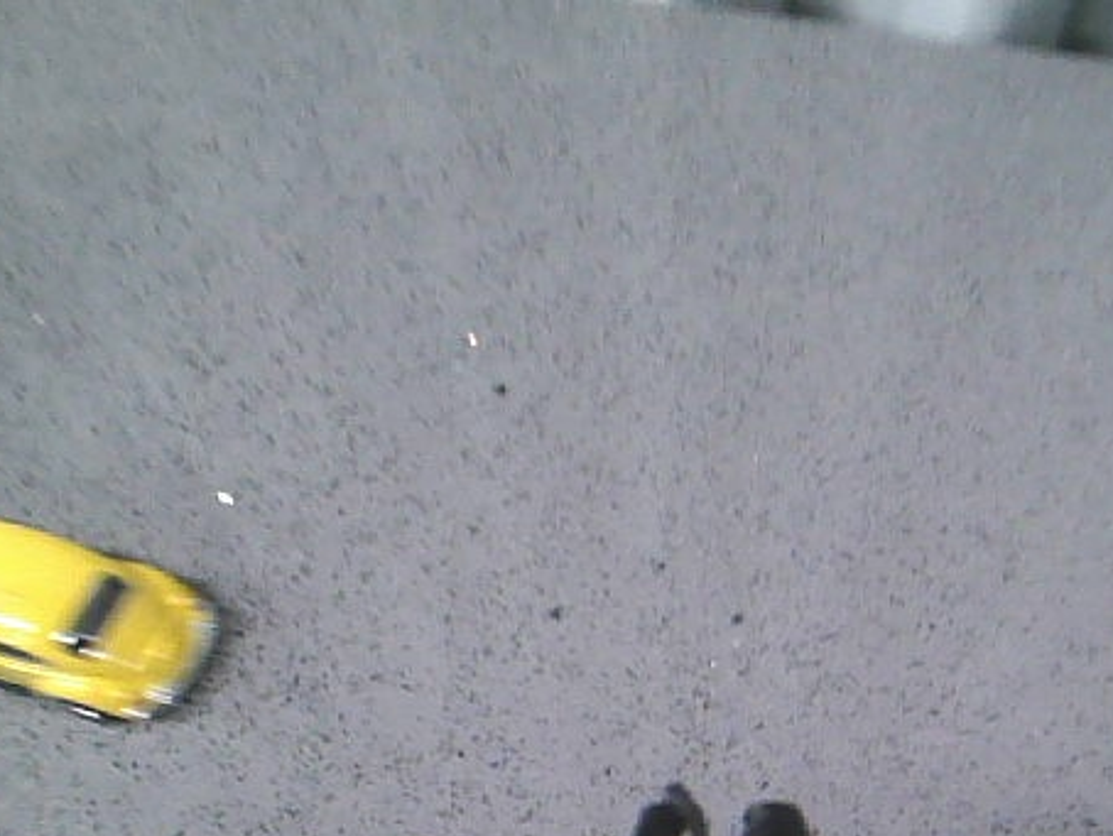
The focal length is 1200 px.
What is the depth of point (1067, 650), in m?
0.395
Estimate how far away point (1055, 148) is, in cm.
50.4
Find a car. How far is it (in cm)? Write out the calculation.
Location: (69, 623)
Opposite edges: (33, 691), (80, 544)
Apparent span = sqrt((80 - 33)^2 + (691 - 544)^2) = 154 px
Real span ≈ 4.5 cm
Distance from the camera = focal length * real span / apparent span = 1200 * 4.5 / 154 = 35.1 cm
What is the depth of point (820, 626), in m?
0.396
